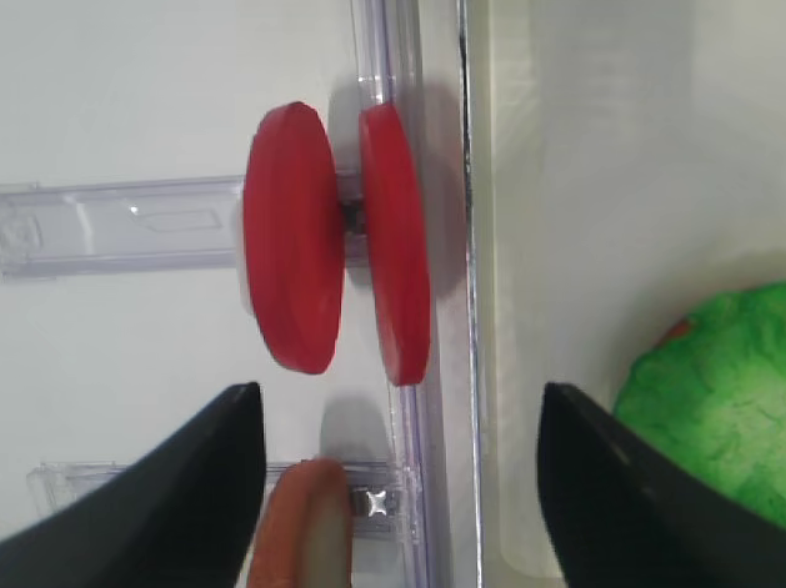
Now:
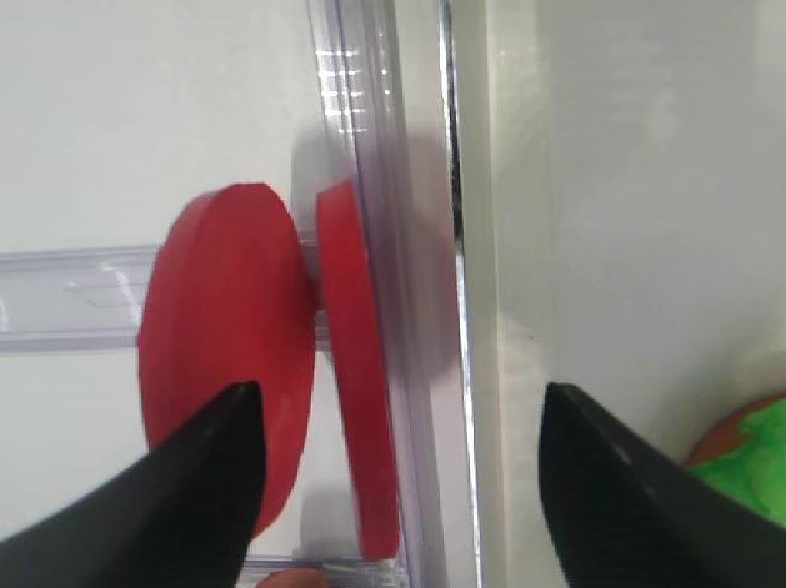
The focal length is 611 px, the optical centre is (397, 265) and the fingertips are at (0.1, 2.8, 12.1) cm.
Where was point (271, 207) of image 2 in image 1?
[319, 134]
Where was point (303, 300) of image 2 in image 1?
[336, 221]
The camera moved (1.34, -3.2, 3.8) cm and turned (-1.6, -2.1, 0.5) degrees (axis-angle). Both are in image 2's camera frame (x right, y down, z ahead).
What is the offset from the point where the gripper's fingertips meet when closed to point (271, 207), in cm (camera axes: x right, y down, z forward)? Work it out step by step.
Match in image 1: (319, 134)
Lens distortion: small
With the camera's turn undone = (319, 134) rotated by (1.6, 2.1, -0.5) degrees = (340, 117)
Disparity in y = 117 - 207 = -90 px
Pixels from centre = 117 - 265 = -148 px
Depth = (focal length * move down - pixels from centre * move ahead) / disparity = (611 * (-3.2) - (-148) * 3.8) / (-90) = (-1955.2 - (-562.4)) / (-90) = -1392.8 / (-90) = 15.5 cm
Right of the camera = (x - centre x) * depth / focal length = (271 - 397) * 15.5 / 611 = -3.2 cm
Down from the camera = (y - centre y) * depth / focal length = (207 - 265) * 15.5 / 611 = -1.5 cm
From the fingertips = (right, down, depth) - fingertips = (-3.2, -1.5, 15.5) - (0.1, 2.8, 12.1) = (-3.3, -4.3, 3.4) cm
If I closed now, would that point be between the fingertips? no
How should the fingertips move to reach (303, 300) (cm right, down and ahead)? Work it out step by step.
Match in image 1: (336, 221)
Lens distortion: small
With the camera's turn undone = (336, 221) rotated by (1.6, 2.1, -0.5) degrees = (358, 204)
Disparity in y = 204 - 300 = -96 px
Pixels from centre = 204 - 265 = -61 px
Depth = (focal length * move down - pixels from centre * move ahead) / disparity = (611 * (-3.2) - (-61) * 3.8) / (-96) = (-1955.2 - (-231.8)) / (-96) = -1723.4 / (-96) = 18.0 cm
Right of the camera = (x - centre x) * depth / focal length = (303 - 397) * 18.0 / 611 = -2.8 cm
Down from the camera = (y - centre y) * depth / focal length = (300 - 265) * 18.0 / 611 = 1.0 cm
From the fingertips = (right, down, depth) - fingertips = (-2.8, 1.0, 18.0) - (0.1, 2.8, 12.1) = (-2.9, -1.8, 5.9) cm
If I closed now, would that point be between the fingertips? no
